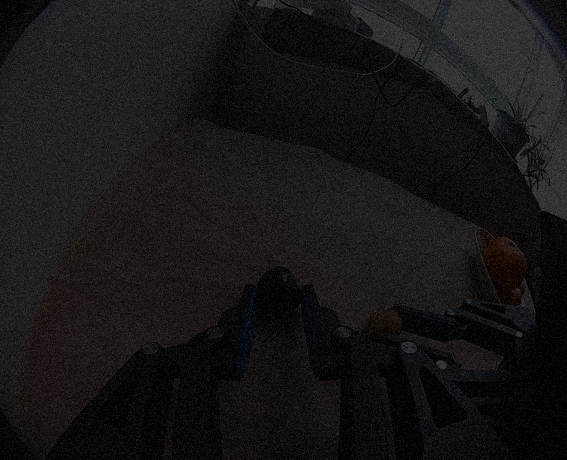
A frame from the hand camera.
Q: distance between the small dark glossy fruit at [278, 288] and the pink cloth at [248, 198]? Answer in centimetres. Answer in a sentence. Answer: In the real scene, the small dark glossy fruit at [278, 288] and the pink cloth at [248, 198] are separated by 8.6 centimeters, point to point.
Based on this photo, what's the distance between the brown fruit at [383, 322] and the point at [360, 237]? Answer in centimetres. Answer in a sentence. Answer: Between the brown fruit at [383, 322] and the point at [360, 237], the distance is 8.2 centimeters.
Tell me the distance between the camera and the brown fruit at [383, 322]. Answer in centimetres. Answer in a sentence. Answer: Relative to the camera, the brown fruit at [383, 322] sits at a depth of 11.5 centimeters.
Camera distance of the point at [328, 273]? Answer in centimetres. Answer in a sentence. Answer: The estimated depth of the point at [328, 273] from the camera is 14.7 centimeters.
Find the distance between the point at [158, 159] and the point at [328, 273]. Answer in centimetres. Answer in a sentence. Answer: The direct distance between the point at [158, 159] and the point at [328, 273] works out to 17.4 centimeters.
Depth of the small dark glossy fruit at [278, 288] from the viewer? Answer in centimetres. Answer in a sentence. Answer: The small dark glossy fruit at [278, 288] appears at a camera distance of 11.0 centimeters.
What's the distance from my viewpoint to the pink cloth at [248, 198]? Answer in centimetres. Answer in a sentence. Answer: The pink cloth at [248, 198] appears at a camera distance of 17.0 centimeters.
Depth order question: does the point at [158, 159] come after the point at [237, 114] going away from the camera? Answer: no
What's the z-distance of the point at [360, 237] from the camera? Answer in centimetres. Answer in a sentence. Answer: The distance between the camera and the point at [360, 237] comes out to 17.8 centimeters.
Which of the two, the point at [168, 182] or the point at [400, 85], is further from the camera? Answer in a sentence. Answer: Of the point at [168, 182] and the point at [400, 85], the more remote from the camera is the point at [400, 85].
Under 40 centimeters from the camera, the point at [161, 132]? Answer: yes
